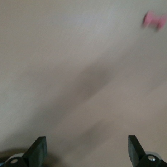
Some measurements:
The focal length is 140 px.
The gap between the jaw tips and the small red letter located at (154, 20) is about 8 in.
